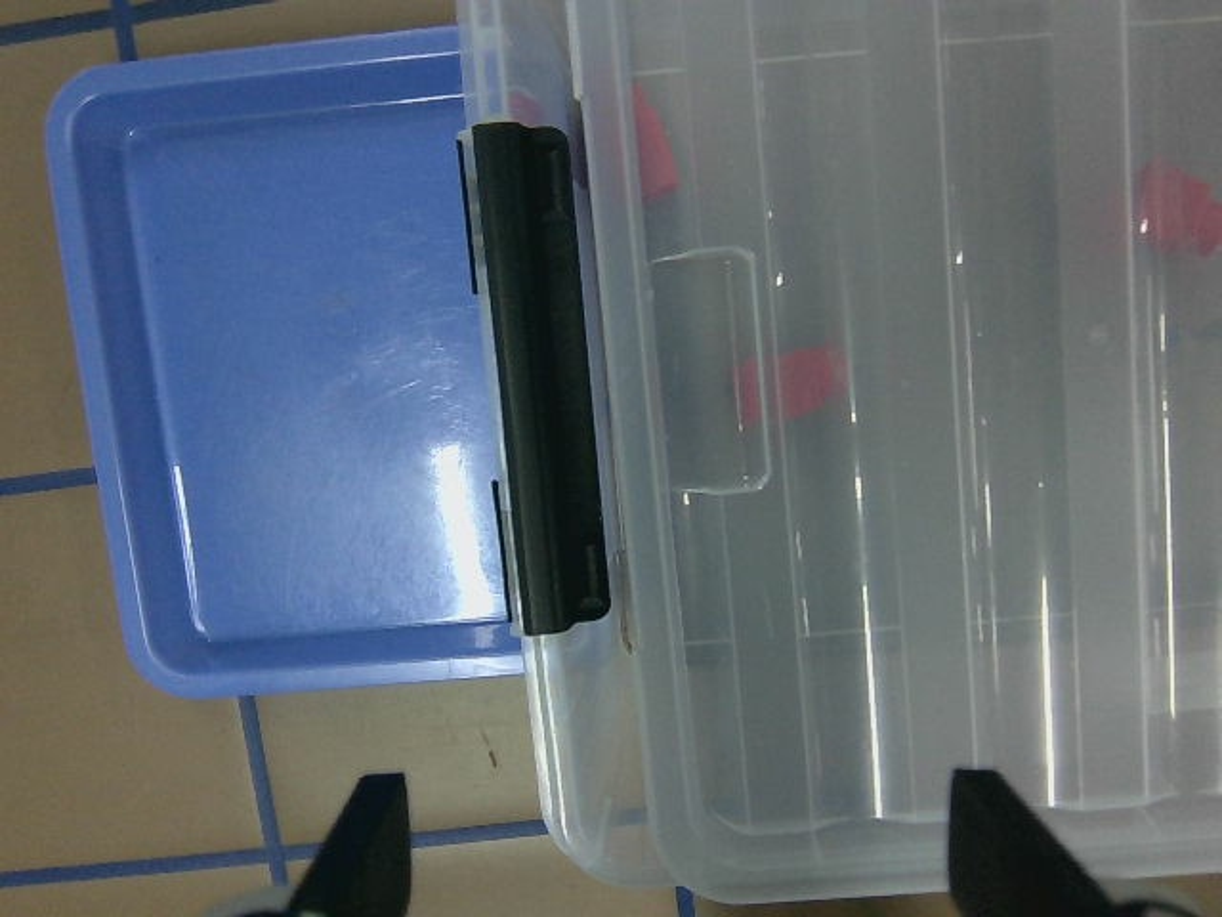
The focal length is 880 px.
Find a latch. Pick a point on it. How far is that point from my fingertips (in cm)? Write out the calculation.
Where the fingertips would meet: pixel (683, 779), depth ~ 16.0 cm
Latch: pixel (545, 383), depth ~ 31.1 cm
Ahead = object depth - fingertip depth = 31.1 - 16.0 = 15.1 cm
Right of the fingertips ~ -3.8 cm
Down from the fingertips ~ -8.5 cm
Straight-line distance = sqrt(ahead**2 + right**2 + down**2) = sqrt(15.1**2 + (-3.8)**2 + (-8.5)**2) = 17.7 cm
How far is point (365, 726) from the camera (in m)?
0.511
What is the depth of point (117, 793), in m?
0.522
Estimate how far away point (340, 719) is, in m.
0.510
